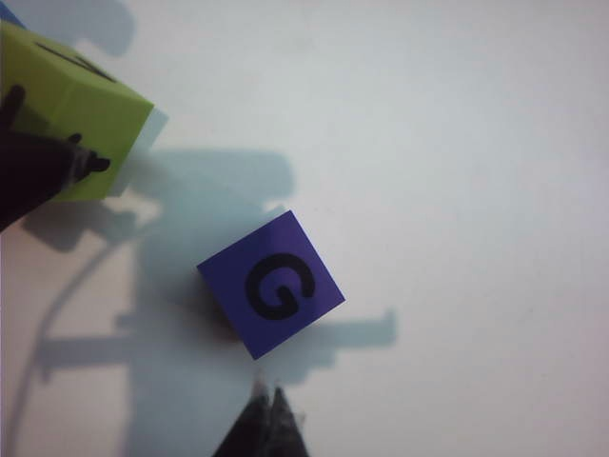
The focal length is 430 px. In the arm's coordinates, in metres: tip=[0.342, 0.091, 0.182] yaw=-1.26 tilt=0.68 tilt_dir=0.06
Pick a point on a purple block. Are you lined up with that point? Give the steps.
Purple block: at (271, 285)
Where the gripper would land, going straight down: (248, 332)
Offset right in the picture: about 0.010 m
Offset up in the picture: about 0.022 m
Picture right, in the arm's axes = (cos(yaw), sin(yaw)) = (cos(-1.26), sin(-1.26)) = (0.306, -0.952)
Picture up, in the arm's axes = (-sin(yaw), cos(yaw)) = (0.952, 0.306)
Move = offset right * picture right + offset up * picture up = 0.010 * (0.306, -0.952) + 0.022 * (0.952, 0.306) = (0.024, -0.003) m
Target = tip + move = (0.342, 0.091) + (0.024, -0.003) = (0.366, 0.088) m
Length of the move = sqrt(0.024^2 + (-0.003)^2) = 0.024 m
Lined up (within 0.02 m)? 0.024 >= 0.02, so no
